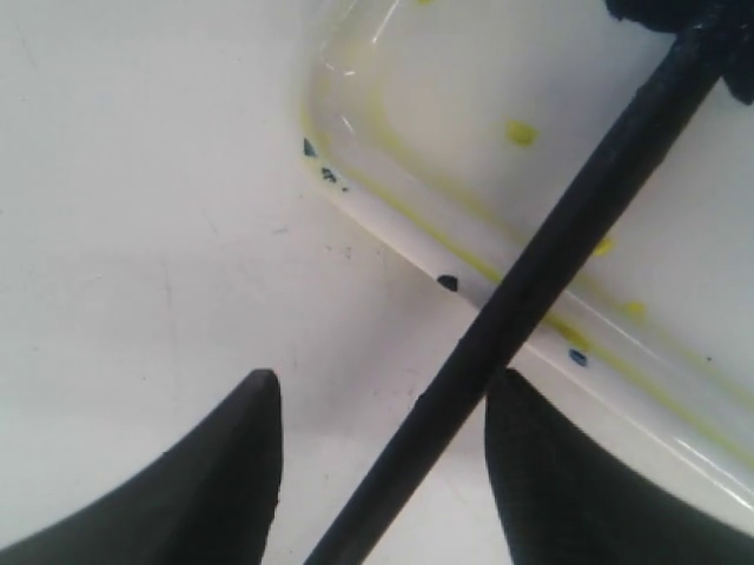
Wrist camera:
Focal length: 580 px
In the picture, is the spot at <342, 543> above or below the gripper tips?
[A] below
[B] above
[A] below
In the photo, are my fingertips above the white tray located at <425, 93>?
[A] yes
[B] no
[B] no
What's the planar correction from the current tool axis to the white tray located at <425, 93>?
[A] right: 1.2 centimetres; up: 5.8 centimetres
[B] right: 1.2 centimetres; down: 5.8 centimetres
[A] right: 1.2 centimetres; up: 5.8 centimetres
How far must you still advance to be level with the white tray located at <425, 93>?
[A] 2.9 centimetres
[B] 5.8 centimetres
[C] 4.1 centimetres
[B] 5.8 centimetres
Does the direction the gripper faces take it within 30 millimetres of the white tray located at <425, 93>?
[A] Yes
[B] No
[B] No
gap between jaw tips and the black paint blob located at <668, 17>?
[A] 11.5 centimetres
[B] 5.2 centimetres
[A] 11.5 centimetres
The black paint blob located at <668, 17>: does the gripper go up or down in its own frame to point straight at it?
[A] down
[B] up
[B] up
